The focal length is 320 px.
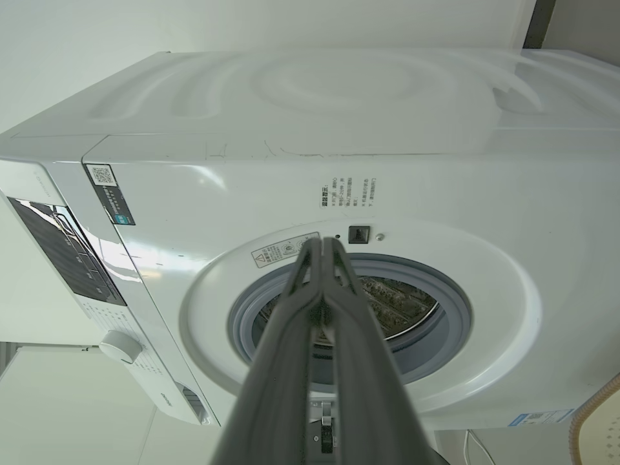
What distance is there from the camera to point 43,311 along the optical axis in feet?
3.976

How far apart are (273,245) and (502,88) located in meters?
0.371

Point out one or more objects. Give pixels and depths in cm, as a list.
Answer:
- white ribbed top panel [358,90]: 41.1 cm

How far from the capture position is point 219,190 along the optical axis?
28.4 centimetres

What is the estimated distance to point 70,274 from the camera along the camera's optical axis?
0.388 m

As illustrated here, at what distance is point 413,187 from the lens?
27.6 centimetres

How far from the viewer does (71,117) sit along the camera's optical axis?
0.351m

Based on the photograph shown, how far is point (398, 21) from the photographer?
0.706 metres

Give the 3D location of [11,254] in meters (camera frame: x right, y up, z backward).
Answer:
(-0.982, -0.074, -1.042)

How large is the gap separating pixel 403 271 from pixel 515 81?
1.093 ft

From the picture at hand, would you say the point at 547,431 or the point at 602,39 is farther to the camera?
the point at 547,431

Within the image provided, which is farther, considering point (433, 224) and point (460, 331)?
point (460, 331)

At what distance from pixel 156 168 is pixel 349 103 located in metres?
0.221

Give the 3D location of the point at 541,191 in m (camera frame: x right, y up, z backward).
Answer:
(0.207, 0.037, -0.275)

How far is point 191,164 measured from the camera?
0.884 feet

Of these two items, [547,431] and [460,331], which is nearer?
[460,331]

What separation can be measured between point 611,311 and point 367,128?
0.398 meters

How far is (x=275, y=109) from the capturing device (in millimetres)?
356
